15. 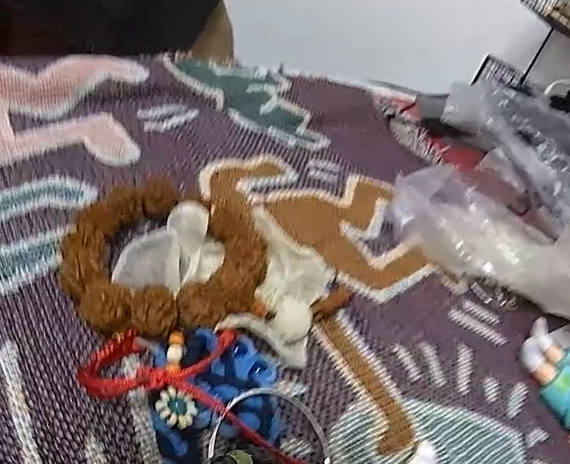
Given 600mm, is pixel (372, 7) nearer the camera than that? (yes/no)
No.

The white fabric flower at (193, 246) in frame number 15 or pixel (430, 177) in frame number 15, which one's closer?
The white fabric flower at (193, 246) in frame number 15.

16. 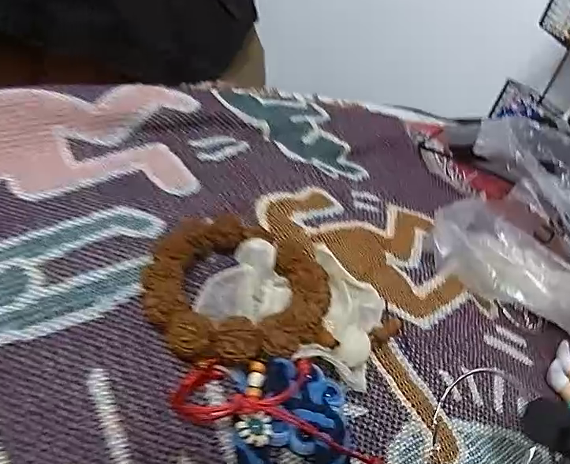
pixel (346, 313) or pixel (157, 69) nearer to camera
Pixel (346, 313).

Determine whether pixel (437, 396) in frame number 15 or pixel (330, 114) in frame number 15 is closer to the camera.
Pixel (437, 396) in frame number 15.

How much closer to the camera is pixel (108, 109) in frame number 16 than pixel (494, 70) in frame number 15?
319mm.

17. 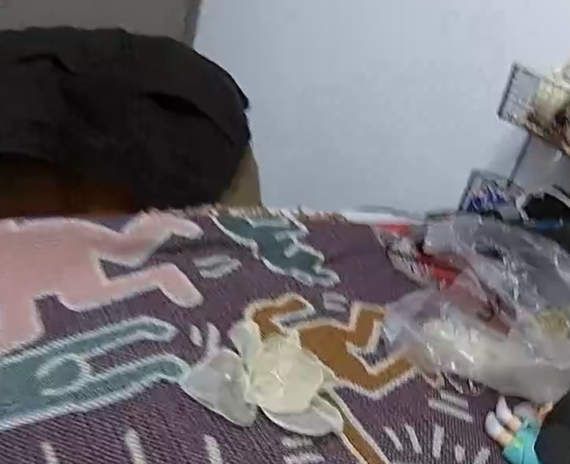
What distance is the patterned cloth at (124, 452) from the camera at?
232mm.

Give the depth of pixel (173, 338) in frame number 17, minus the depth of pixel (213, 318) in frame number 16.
138mm.

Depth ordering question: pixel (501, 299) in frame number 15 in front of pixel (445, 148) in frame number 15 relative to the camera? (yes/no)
Yes.

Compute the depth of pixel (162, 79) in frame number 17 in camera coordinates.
627mm.

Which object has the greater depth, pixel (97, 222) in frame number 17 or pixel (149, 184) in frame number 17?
Pixel (149, 184) in frame number 17.

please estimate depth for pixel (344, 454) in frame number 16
170mm.

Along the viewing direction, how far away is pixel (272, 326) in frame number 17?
369mm.

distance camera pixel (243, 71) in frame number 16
569mm.

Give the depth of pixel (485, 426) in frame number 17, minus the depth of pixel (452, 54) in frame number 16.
-524mm.

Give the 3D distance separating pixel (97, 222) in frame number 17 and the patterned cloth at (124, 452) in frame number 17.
221mm.

